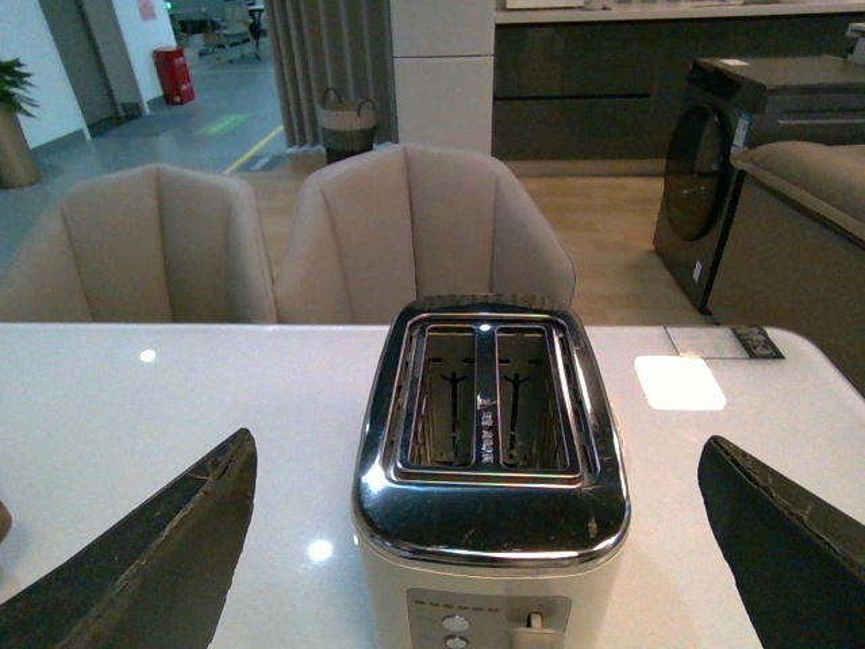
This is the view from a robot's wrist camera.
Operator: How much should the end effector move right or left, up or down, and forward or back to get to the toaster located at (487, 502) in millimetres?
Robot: 20 millimetres to the right, then 148 millimetres down, then 122 millimetres forward
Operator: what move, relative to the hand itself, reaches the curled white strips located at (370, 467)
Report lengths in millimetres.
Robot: Curled white strips not visible
